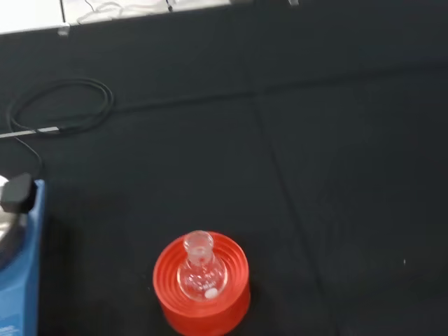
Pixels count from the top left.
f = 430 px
The breadth of the flask at [200, 271] is about 0.04 meters.
The flask at [200, 271] lies at a distance from the red stand at [206, 318] of about 0.04 meters.
